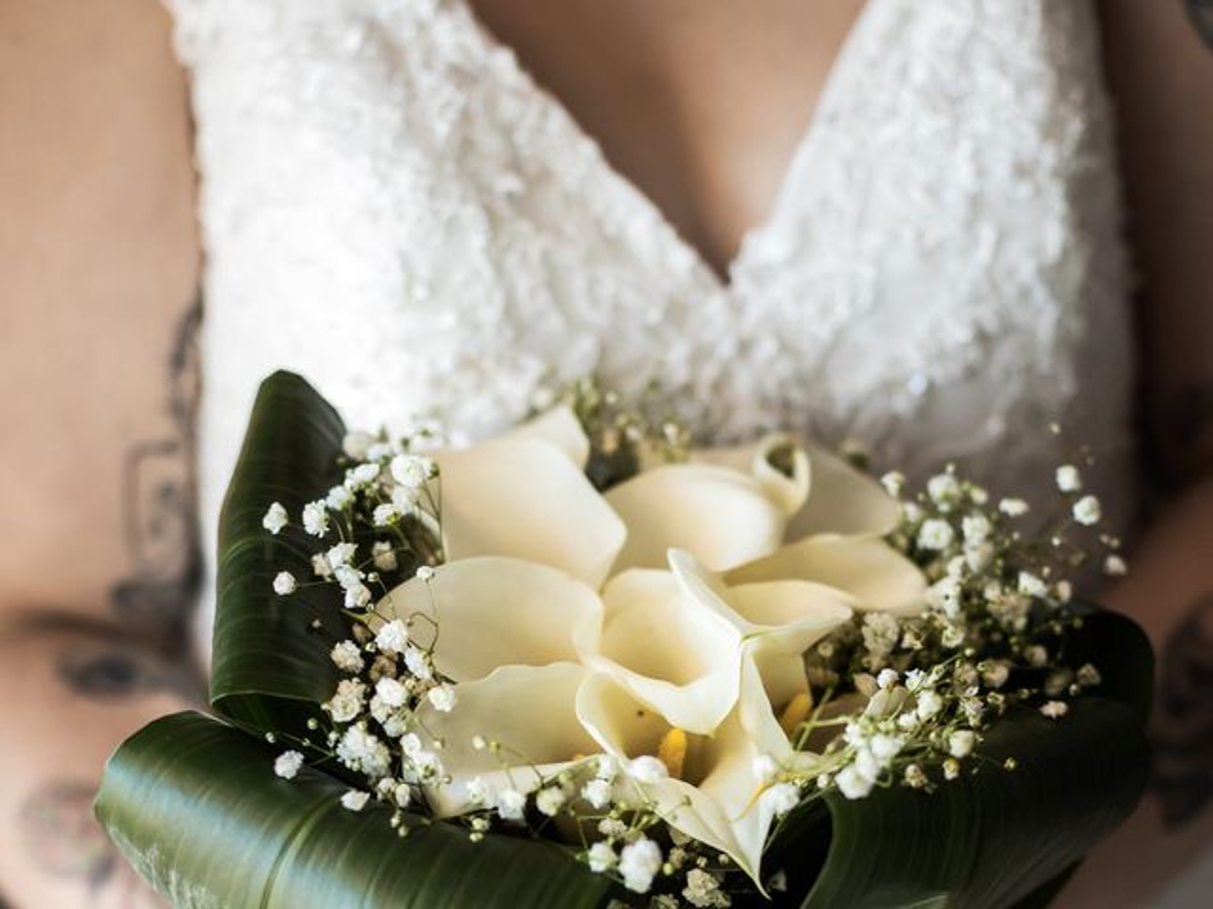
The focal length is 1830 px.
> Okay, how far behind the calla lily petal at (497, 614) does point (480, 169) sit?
~195 mm
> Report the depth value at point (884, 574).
~563 mm
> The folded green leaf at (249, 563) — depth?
~497 mm
